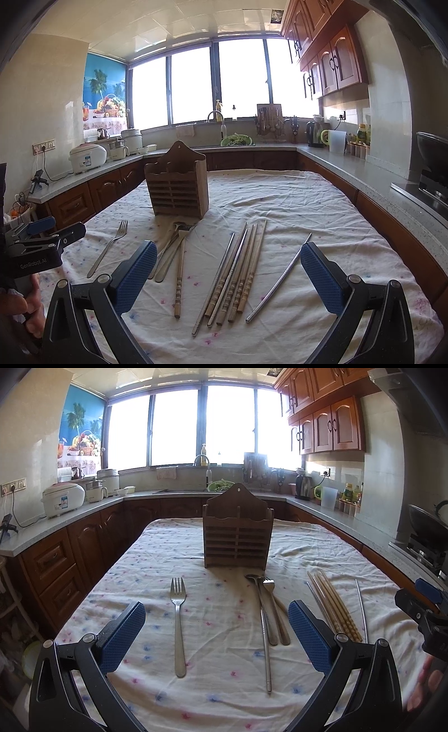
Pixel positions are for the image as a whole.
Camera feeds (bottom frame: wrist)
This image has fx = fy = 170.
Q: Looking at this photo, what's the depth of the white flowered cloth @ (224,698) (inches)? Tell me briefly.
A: Roughly 5.3 in from the viewpoint.
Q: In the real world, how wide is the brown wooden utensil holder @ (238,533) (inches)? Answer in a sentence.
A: My estimate is 5.7 in.
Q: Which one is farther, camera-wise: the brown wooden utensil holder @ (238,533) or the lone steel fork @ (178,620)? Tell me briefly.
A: The brown wooden utensil holder, I'd say.
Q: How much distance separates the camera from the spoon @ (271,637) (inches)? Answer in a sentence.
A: It's roughly 8.5 in from the lens.
